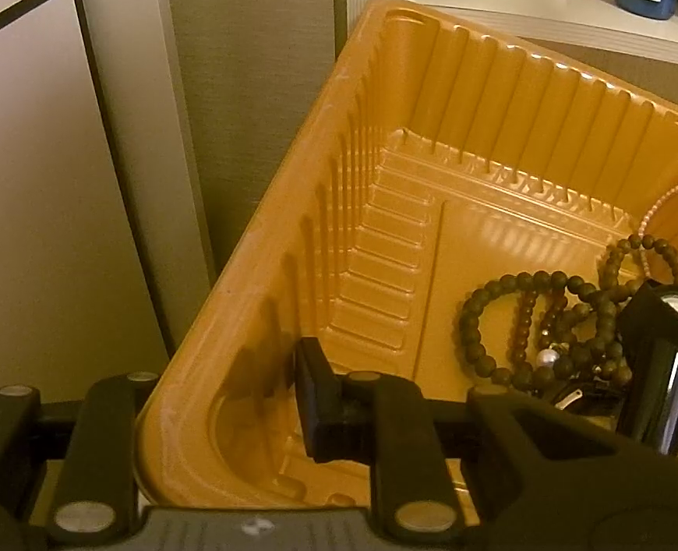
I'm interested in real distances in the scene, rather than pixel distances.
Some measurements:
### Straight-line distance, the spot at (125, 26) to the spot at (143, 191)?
~166 mm

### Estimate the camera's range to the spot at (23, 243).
~394 mm

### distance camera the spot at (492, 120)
~283 mm

